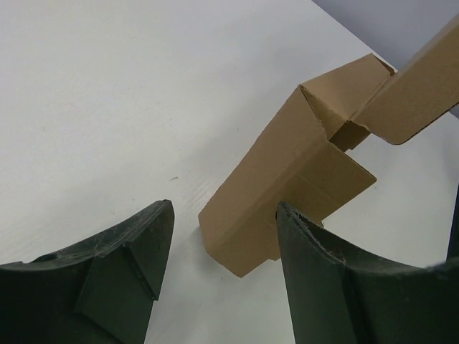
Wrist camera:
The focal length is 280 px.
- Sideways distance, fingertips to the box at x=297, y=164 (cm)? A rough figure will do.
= 4 to the right
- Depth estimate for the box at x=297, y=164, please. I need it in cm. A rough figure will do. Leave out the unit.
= 13
